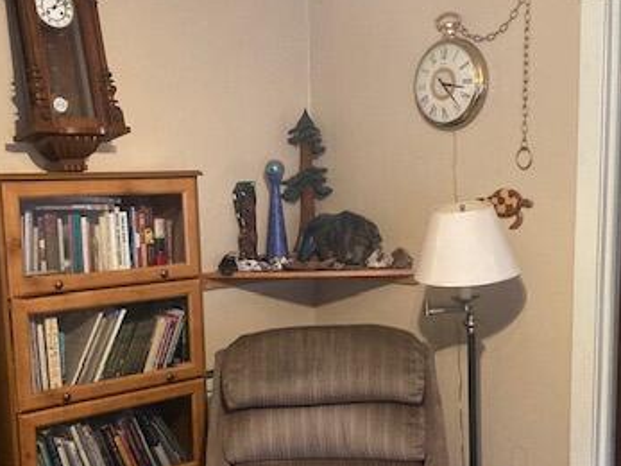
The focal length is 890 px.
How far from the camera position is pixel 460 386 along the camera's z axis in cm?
330

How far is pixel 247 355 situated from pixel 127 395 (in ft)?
1.35

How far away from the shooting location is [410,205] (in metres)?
3.46

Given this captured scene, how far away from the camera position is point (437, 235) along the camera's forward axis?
287cm

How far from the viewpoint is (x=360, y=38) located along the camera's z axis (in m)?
3.56

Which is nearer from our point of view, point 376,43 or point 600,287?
point 600,287

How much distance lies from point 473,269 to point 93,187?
1211mm

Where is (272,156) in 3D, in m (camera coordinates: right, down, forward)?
(-0.15, -0.31, 3.67)

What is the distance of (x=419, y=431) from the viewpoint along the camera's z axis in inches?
109

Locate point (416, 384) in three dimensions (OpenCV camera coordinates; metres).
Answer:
(0.34, 0.48, 2.81)

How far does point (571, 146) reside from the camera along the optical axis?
293 cm

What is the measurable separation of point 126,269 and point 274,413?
66 cm

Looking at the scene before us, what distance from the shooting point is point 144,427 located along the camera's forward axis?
302 centimetres

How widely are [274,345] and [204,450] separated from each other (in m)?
0.47

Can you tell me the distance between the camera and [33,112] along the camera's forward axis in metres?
2.79

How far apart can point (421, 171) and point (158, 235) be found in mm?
1045

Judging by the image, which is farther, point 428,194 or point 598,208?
point 428,194

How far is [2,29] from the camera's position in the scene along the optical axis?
2874mm

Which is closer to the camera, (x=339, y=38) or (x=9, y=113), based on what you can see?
(x=9, y=113)

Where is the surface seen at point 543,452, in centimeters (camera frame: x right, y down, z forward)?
(82, 77, 307)

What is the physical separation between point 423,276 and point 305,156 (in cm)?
101
